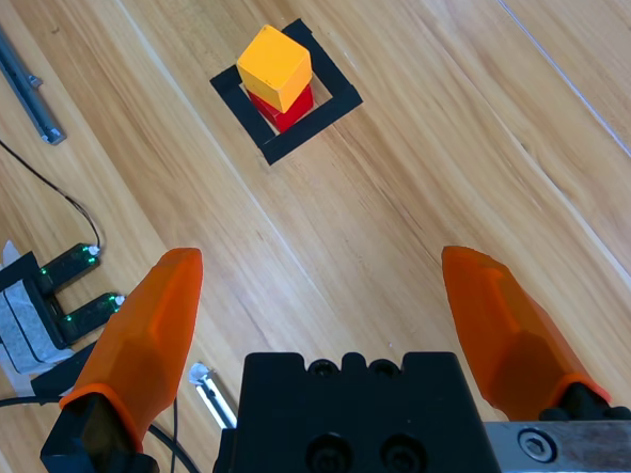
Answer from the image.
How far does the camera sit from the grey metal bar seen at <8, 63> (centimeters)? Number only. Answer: 38.7
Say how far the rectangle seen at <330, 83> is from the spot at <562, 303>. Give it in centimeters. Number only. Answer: 27.6
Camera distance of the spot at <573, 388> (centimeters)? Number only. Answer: 9.1
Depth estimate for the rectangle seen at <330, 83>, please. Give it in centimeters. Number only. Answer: 38.2
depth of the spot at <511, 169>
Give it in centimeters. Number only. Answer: 36.4
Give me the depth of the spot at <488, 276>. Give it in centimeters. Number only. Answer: 12.0
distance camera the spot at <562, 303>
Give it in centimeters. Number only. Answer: 35.0
